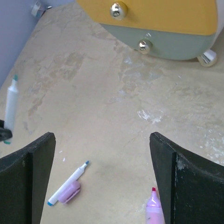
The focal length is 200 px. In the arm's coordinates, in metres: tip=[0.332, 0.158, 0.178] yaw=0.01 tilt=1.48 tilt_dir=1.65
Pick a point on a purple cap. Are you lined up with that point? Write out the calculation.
Purple cap: pixel (69, 192)
Spot straight below the gripper: (176, 181)
Error right in the image: about -0.172 m
Error up in the image: about 0.004 m
Image right, in the arm's axes = (cos(yaw), sin(yaw)) = (cos(0.01), sin(0.01)) = (1.000, 0.010)
Image up, in the arm's axes = (-sin(yaw), cos(yaw)) = (-0.010, 1.000)
Move = error right * image right + error up * image up = -0.172 * (1.000, 0.010) + 0.004 * (-0.010, 1.000) = (-0.172, 0.002) m
Goal = tip + move = (0.332, 0.158) + (-0.172, 0.002) = (0.160, 0.160) m
Length of the move = sqrt((-0.172)^2 + 0.002^2) = 0.172 m
Lined up (within 0.02 m)? 0.172 >= 0.02, so no
